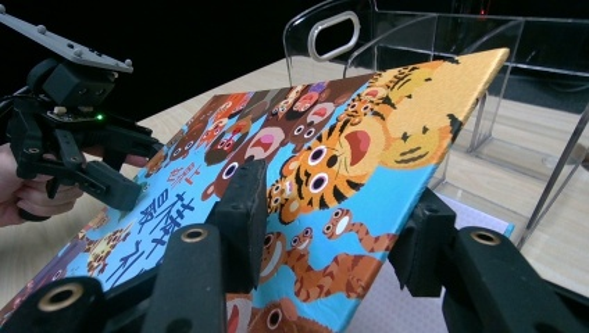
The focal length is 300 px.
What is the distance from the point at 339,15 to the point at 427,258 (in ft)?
1.039

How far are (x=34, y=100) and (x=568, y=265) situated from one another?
1.359ft

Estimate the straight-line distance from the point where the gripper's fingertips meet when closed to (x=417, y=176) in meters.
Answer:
0.043

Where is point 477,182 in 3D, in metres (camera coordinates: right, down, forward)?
(0.173, 0.015, 0.283)

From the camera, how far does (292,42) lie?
300 millimetres

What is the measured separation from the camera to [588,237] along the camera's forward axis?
0.731 feet

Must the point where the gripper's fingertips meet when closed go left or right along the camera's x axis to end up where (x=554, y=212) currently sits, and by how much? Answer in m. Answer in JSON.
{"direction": "right", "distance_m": 0.204}

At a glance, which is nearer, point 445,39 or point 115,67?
point 115,67

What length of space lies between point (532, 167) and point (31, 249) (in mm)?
502

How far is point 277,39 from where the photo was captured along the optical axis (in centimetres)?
112.7

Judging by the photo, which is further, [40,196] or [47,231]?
[47,231]

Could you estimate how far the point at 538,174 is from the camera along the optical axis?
0.278m

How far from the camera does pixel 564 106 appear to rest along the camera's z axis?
146.9 cm

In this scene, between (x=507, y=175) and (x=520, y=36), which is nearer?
(x=520, y=36)

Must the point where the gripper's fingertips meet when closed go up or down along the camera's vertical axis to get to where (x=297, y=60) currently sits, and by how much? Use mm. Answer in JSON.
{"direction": "up", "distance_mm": 116}

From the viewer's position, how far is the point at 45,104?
0.240 m

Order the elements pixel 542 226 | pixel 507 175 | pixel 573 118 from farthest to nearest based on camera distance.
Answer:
pixel 573 118 > pixel 507 175 > pixel 542 226

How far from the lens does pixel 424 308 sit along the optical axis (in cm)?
20.0

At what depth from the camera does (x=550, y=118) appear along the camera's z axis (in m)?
0.345

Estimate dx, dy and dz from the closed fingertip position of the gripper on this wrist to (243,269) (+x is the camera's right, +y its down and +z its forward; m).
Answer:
(-0.022, 0.020, -0.036)

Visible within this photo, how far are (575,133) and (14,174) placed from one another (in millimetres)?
381

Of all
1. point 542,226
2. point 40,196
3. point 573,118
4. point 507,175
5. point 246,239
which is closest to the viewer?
point 246,239

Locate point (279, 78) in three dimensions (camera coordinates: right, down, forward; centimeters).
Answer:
(-2.7, -16.7, 57.5)

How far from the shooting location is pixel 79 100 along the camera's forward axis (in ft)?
0.828

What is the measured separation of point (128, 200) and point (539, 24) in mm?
349

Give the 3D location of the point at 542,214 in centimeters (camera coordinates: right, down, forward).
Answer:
(19.2, 3.7, 23.2)

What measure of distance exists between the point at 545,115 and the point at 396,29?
0.658 feet
